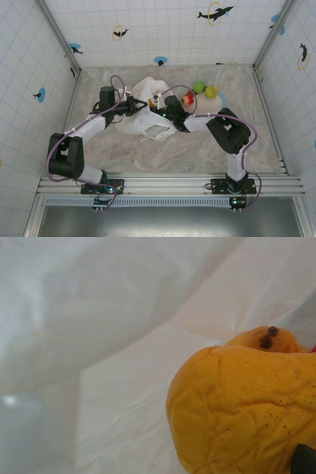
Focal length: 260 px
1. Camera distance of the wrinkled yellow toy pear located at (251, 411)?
8.9 cm
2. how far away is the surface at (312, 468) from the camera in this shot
7.6 cm
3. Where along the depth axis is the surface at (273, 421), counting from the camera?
8.8 cm
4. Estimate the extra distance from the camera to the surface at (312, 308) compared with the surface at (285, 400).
12.4 cm
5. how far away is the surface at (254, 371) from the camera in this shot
9.6 cm
